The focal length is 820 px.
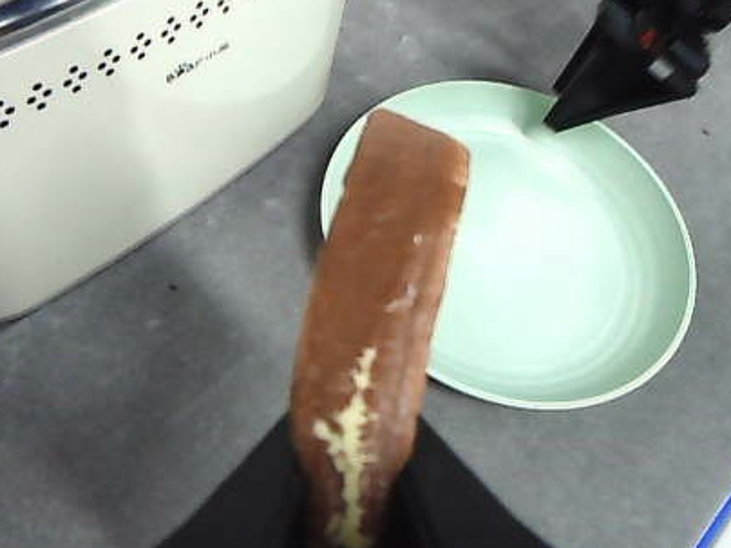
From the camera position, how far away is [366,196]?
10.4 centimetres

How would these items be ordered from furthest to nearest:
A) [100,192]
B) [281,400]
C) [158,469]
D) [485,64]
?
[485,64] → [281,400] → [158,469] → [100,192]

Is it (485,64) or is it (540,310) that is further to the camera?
(485,64)

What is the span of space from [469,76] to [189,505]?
312 mm

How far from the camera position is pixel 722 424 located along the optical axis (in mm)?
427

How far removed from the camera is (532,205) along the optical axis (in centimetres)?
47.2

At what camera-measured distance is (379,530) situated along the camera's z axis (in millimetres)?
92

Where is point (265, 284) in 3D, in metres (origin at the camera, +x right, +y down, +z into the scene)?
(-0.051, 0.005, 0.417)

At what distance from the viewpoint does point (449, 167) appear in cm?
10.6

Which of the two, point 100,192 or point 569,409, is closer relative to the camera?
point 100,192

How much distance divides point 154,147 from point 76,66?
0.238 feet

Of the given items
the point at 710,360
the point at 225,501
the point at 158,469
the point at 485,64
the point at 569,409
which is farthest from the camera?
the point at 485,64

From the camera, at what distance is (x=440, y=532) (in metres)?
0.085

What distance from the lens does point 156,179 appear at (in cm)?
36.0

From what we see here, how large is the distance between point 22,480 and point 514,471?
8.57 inches

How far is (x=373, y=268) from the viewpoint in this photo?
96 millimetres

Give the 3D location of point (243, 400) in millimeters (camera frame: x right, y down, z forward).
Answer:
(-57, 59, 385)

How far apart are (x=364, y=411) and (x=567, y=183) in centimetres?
41.5

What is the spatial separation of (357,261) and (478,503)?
0.030m

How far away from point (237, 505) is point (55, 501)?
0.957 ft

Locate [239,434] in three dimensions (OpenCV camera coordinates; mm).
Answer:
(-57, 73, 377)

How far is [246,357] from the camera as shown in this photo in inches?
15.60

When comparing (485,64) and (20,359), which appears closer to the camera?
(20,359)
